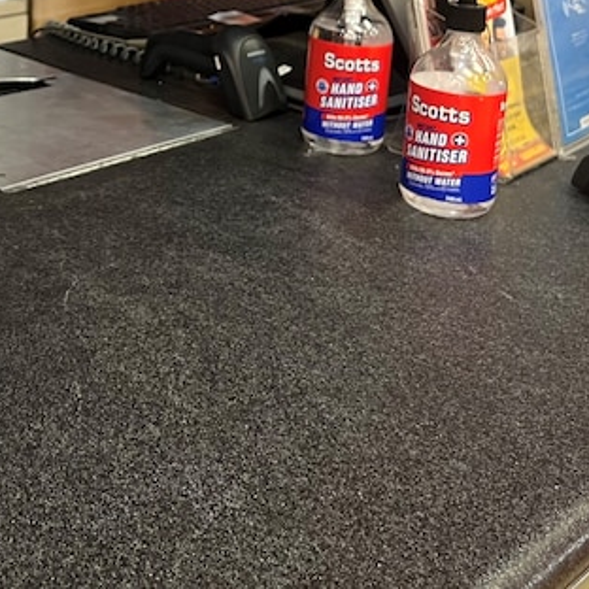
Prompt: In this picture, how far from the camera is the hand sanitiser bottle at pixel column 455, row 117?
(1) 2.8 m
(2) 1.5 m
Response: 2

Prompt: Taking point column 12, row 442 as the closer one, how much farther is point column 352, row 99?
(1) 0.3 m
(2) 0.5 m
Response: 2

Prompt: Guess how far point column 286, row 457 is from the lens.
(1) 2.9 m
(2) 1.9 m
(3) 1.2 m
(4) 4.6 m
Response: 3

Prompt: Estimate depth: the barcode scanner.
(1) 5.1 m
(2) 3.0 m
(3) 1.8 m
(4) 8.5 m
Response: 3

